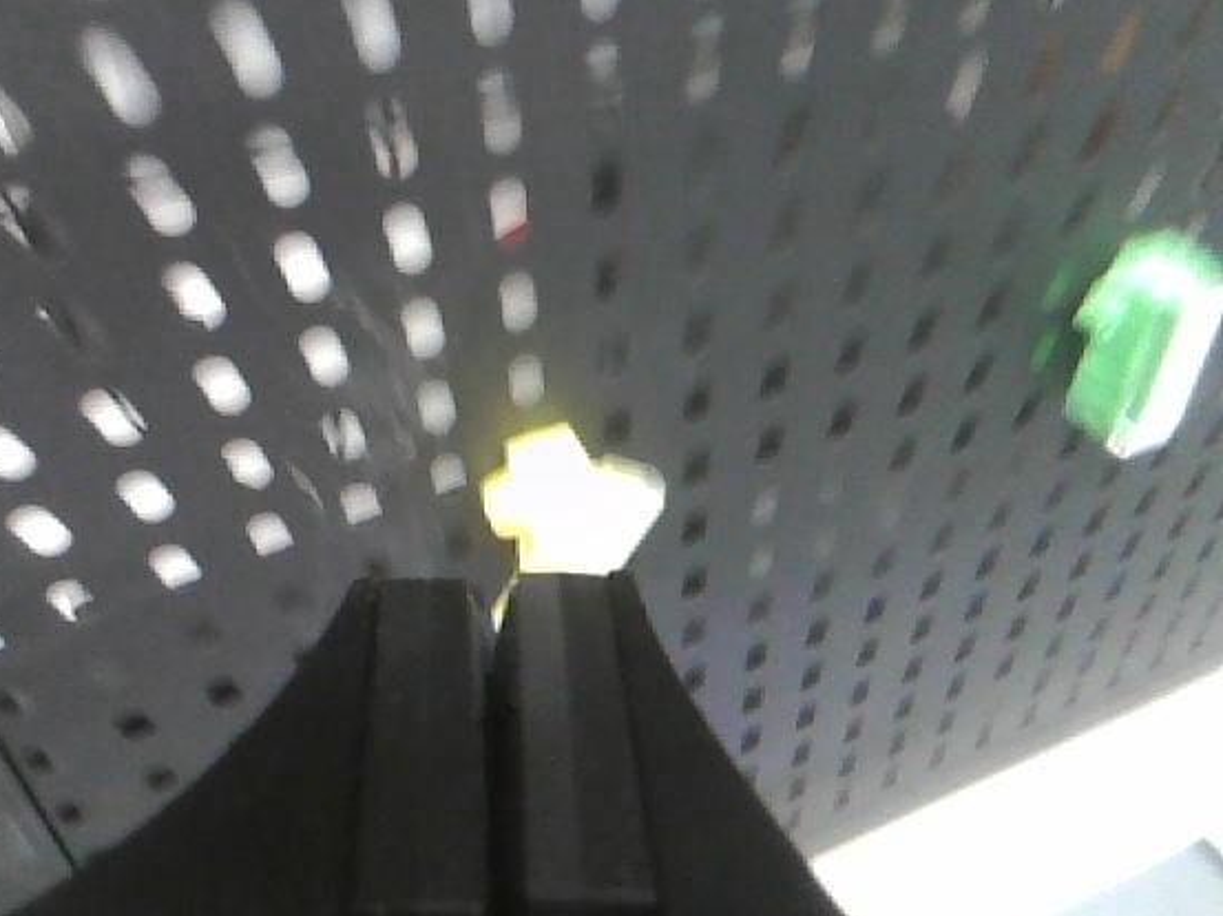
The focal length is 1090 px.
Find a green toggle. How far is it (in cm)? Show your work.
Position in the image: (1144, 346)
Endpoints: (1094, 435), (1192, 239)
Size in pixels = √((1192 - 1094)² + (435 - 239)²) = 219 px
Physical size ≈ 4.6 cm
Distance = focal length · physical size / size in pixels = 1090 · 4.6 / 219 = 22.9 cm
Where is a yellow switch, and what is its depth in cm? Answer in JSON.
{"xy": [567, 498], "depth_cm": 19.1}
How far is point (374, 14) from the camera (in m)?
0.145
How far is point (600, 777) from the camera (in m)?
0.080
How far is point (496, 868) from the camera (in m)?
0.073
